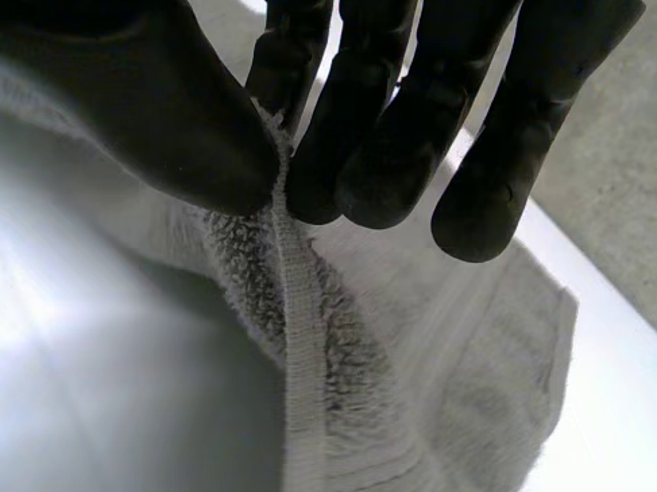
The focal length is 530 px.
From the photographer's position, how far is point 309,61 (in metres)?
0.149

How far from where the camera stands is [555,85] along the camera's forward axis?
0.115 metres

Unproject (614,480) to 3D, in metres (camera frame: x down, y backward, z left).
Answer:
(0.147, -0.332, -0.179)

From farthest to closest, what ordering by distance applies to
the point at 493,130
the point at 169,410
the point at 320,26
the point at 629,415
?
the point at 629,415 → the point at 169,410 → the point at 320,26 → the point at 493,130

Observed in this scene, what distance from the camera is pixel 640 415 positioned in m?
0.407

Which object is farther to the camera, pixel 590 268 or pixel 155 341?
pixel 590 268

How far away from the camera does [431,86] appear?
122 mm

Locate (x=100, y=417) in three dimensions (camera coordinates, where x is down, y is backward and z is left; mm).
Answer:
(57, -173, 77)

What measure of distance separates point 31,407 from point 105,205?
88 mm

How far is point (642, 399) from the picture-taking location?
0.428 metres

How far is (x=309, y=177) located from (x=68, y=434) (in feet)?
0.379

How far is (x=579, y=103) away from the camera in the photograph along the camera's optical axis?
565mm

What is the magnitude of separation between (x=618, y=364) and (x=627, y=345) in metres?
0.047

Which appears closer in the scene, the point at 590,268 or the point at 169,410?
the point at 169,410

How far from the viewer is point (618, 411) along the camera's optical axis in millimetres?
393

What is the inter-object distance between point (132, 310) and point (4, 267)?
48 mm

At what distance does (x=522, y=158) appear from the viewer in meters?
0.116

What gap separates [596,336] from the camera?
0.465m

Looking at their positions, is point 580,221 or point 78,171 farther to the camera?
point 580,221

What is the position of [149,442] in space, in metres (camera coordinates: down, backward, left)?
(0.067, -0.176, 0.061)

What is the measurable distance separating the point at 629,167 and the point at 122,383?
1.749 ft

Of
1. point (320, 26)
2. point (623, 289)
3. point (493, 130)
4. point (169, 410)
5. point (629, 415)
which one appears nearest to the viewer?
point (493, 130)

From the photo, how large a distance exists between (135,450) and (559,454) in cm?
25.8
